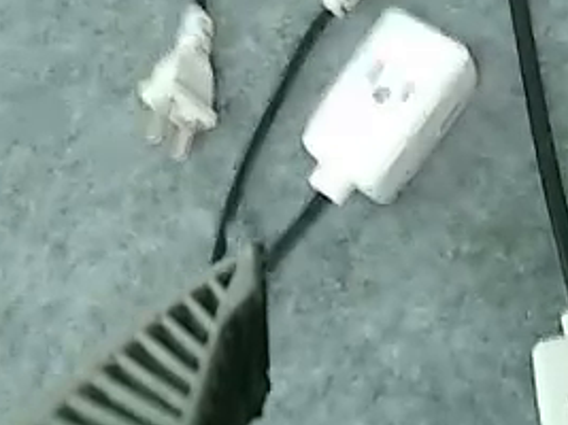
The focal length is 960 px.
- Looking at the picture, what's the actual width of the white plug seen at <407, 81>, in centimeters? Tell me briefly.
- To fit around the white plug seen at <407, 81>, the fingers should spread 3.4 centimeters.
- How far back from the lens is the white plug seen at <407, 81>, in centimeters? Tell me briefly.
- The distance from the camera to the white plug seen at <407, 81> is 27.2 centimeters.
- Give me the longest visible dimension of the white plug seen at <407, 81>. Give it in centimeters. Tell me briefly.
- The longest measurement of the white plug seen at <407, 81> is around 5.7 centimeters.
